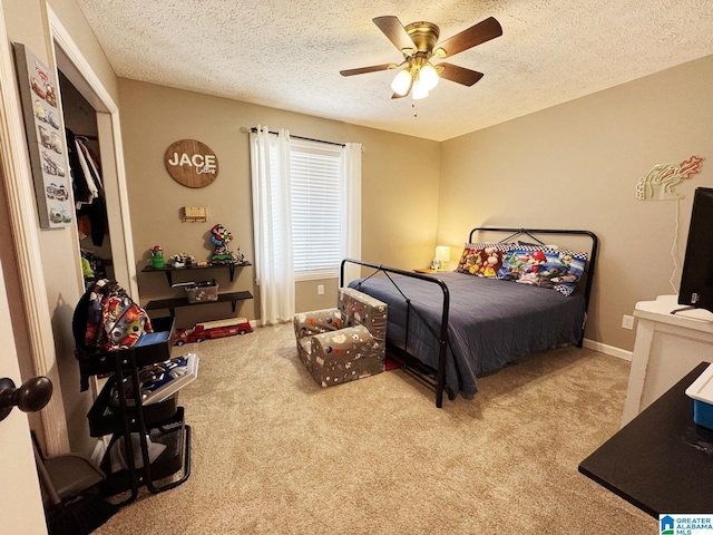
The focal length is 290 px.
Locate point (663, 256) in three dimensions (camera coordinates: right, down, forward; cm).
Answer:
(263, -9, 252)

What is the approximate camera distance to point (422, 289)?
271 cm

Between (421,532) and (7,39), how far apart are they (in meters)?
2.35

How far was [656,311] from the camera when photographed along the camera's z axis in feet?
4.37

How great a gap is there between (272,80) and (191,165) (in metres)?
1.18

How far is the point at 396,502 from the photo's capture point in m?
1.35

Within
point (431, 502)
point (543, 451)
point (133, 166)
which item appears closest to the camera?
point (431, 502)

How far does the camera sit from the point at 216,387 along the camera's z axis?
2.25m

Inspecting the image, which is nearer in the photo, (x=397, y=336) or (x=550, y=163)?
(x=397, y=336)

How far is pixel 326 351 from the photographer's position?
2.20 metres

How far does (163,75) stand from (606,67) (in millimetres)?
3780

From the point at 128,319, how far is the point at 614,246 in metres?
3.81

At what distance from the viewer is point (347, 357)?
7.47ft

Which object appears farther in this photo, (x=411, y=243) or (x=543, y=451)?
(x=411, y=243)

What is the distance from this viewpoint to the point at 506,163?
3.65m

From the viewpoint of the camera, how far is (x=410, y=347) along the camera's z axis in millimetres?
2350

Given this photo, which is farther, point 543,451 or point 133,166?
point 133,166

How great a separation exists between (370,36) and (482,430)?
2721 mm

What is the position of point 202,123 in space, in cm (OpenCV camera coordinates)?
(-159, -149, 304)

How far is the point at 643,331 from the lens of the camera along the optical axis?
1.39m

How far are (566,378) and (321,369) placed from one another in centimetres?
199

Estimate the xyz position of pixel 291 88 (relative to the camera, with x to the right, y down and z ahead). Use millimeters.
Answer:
(-634, -1740, 2867)

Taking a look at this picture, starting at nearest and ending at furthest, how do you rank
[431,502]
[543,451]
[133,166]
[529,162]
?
[431,502] → [543,451] → [133,166] → [529,162]
